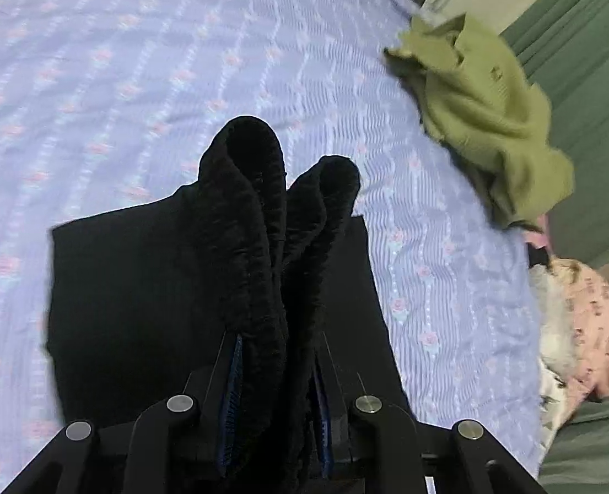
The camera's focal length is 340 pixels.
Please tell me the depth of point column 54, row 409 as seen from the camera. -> It's roughly 18.4 cm from the lens.
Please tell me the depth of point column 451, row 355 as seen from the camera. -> It's roughly 39.1 cm from the lens.
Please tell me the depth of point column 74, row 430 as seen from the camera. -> It's roughly 5.7 cm from the lens.
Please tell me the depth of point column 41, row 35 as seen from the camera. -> It's roughly 26.6 cm from the lens.
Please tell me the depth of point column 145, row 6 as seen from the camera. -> It's roughly 35.5 cm from the lens.
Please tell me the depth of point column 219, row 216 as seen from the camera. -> It's roughly 10.3 cm from the lens.
